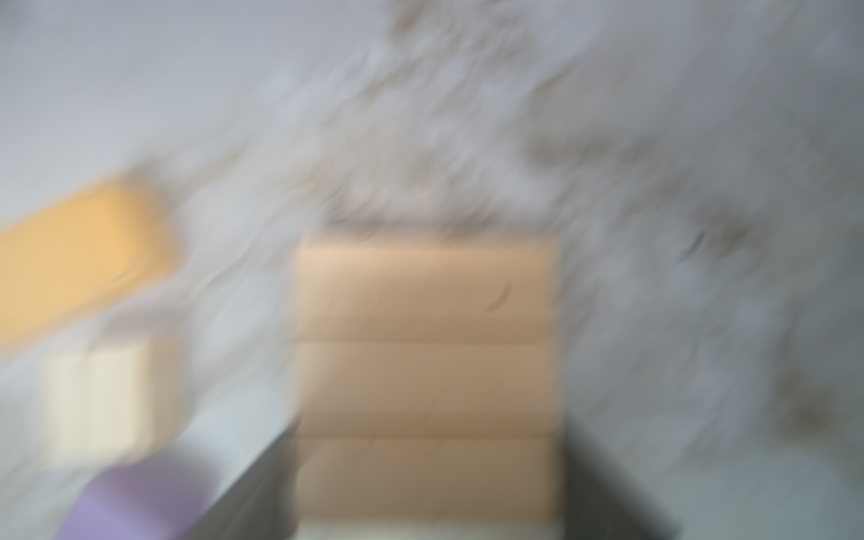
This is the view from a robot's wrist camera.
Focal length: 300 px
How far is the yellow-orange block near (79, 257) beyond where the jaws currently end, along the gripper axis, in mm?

Depth-wise, along the approach, the yellow-orange block near (79, 257) lies in front of the fingers by 18 mm.

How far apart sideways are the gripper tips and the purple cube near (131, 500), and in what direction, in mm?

Compared with the fingertips, the purple cube near (131, 500) sits off to the side by 82 mm left.

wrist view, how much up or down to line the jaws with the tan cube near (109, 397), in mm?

Looking through the wrist camera, the vertical separation between the gripper's forward line and the tan cube near (109, 397) is 18 mm up.

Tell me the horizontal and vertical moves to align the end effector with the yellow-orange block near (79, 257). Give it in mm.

The in-plane displacement between the gripper axis and the yellow-orange block near (79, 257) amounts to 98 mm left and 51 mm up.

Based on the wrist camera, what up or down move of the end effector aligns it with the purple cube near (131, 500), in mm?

The gripper's vertical error to the purple cube near (131, 500), expressed in its own frame, is 6 mm down.

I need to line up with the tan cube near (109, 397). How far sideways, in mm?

Centering the tool tip on the tan cube near (109, 397) calls for a sideways translation of 88 mm left.

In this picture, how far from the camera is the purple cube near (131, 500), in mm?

The image puts the purple cube near (131, 500) at a depth of 86 mm.

